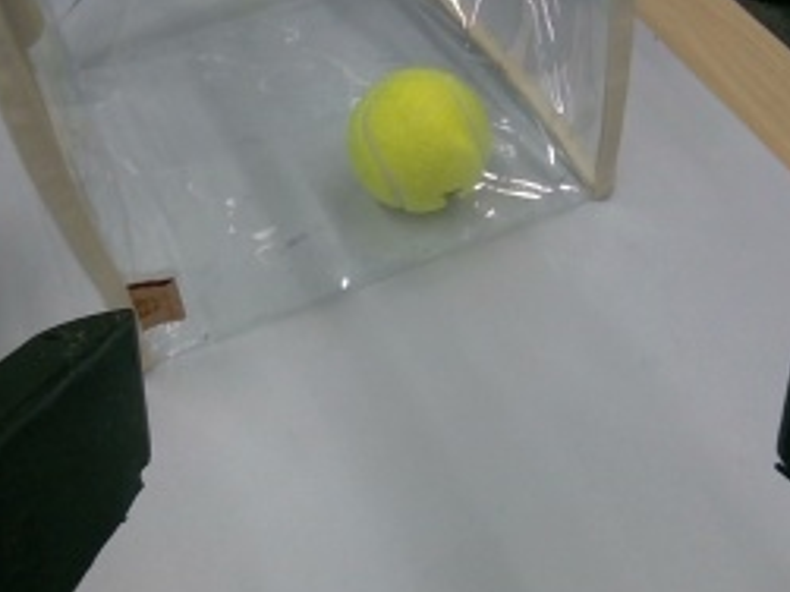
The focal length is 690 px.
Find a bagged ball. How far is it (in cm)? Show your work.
Position in the image: (417, 140)
Edges: (367, 191), (469, 88)
Apparent size = sqrt((469 - 367)**2 + (191 - 88)**2) = 145 px
Real size ~ 6.5 cm
Distance = focal length * real size / apparent size = 690 * 6.5 / 145 = 30.9 cm
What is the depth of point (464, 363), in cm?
30.5
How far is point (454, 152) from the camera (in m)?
0.299
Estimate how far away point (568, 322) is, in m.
0.318
